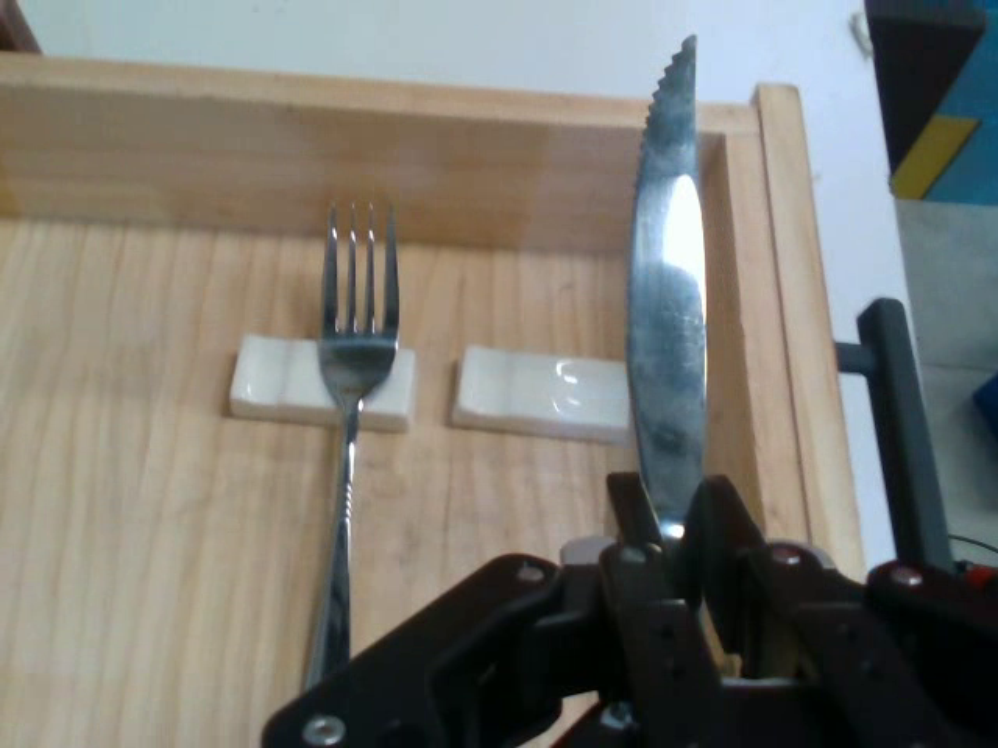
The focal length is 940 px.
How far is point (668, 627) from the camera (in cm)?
11.6
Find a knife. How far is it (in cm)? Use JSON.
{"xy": [666, 303], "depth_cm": 18.0}
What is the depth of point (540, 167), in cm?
39.4
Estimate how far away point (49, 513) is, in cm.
37.8
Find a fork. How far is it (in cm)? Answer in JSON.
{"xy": [354, 351], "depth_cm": 38.8}
